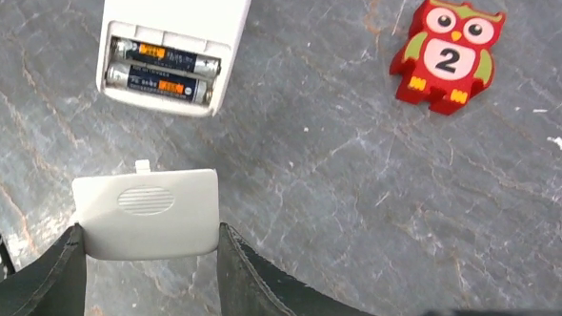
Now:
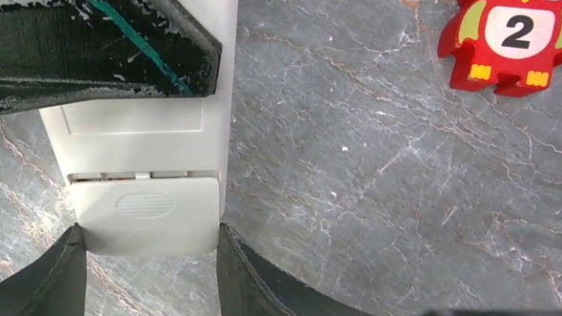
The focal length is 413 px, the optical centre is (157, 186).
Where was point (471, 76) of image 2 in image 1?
[411, 85]
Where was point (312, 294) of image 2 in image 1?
on the gripper
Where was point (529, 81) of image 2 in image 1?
[452, 97]
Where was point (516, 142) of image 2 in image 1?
[441, 150]
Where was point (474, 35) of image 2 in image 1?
[416, 56]
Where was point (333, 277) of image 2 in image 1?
[279, 234]
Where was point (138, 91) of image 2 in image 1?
moved
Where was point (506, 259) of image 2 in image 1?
[423, 242]
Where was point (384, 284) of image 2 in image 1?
[321, 247]
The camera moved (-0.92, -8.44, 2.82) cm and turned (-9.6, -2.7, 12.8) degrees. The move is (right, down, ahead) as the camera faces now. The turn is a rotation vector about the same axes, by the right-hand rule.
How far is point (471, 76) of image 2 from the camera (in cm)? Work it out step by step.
Match in image 1: (411, 85)
Lens distortion: small
With the camera's turn undone = (411, 85) rotated by (9.6, 2.7, -12.8) degrees = (418, -60)
Parallax in y = -60 - 76 = -136 px
Pixels from centre = -60 - 186 = -246 px
Depth = (focal length · move down - pixels from centre · move ahead) / parallax = (413 · (-8.44) - (-246) · 2.82) / (-136) = (-3485.72 - (-693.72)) / (-136) = -2792 / (-136) = 20.5 cm
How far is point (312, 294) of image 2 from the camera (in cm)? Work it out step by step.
Match in image 1: it moves with the camera, so can't triangulate
Estimated depth ≈ 8.6 cm
